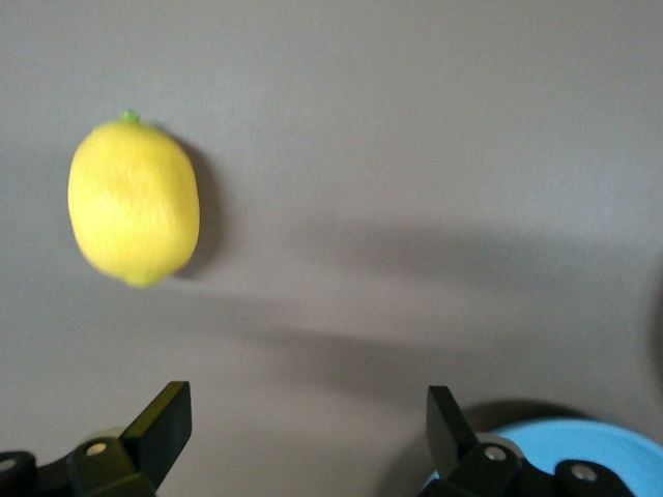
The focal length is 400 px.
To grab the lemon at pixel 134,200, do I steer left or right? Confirmed: left.
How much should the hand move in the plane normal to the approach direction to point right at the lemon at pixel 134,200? Shift 8.6 centimeters left and 8.5 centimeters up.
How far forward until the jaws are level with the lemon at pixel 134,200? Roughly 3.4 centimeters ahead of the tips.
